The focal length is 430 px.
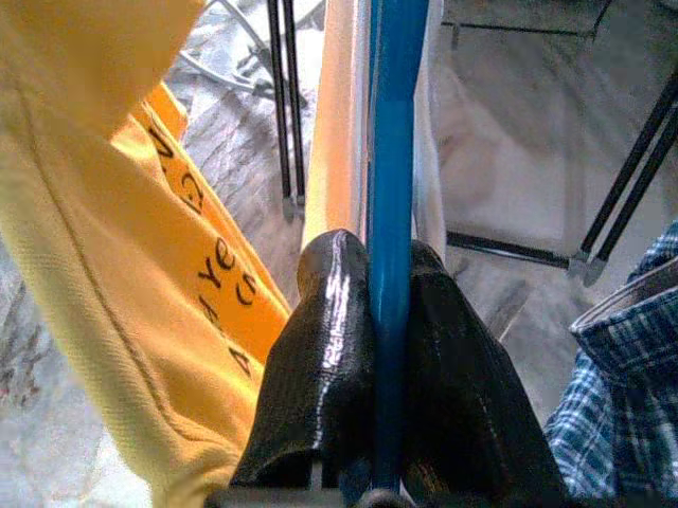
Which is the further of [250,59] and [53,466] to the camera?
[250,59]

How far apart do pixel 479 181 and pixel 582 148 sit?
22.9cm

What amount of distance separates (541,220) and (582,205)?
0.087m

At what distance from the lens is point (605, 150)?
0.896m

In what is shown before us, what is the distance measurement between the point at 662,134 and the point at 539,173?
270 mm

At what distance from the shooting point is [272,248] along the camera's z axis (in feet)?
2.982

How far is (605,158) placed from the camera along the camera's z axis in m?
0.890

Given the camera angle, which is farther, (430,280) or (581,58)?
(581,58)

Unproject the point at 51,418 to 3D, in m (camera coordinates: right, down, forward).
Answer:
(-0.554, 0.322, 0.815)

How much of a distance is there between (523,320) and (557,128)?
0.443 meters

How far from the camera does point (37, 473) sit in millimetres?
777

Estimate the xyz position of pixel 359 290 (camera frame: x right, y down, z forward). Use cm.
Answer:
(0.3, 0.7, 7.0)

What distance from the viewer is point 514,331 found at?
0.782 meters

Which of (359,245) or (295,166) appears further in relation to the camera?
(295,166)

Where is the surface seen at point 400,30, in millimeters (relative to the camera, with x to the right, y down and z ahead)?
(10, -35, 67)

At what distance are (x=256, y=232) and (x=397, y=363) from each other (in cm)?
88.6

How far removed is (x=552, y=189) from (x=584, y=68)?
33.8cm

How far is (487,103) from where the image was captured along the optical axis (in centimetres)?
98.6

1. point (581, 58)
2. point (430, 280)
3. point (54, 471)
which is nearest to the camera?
point (430, 280)

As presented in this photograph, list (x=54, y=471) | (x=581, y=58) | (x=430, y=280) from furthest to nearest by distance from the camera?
(x=581, y=58)
(x=54, y=471)
(x=430, y=280)

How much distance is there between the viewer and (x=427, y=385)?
0.058 metres

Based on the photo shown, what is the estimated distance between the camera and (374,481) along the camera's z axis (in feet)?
0.217

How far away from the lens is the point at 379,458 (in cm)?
6.6
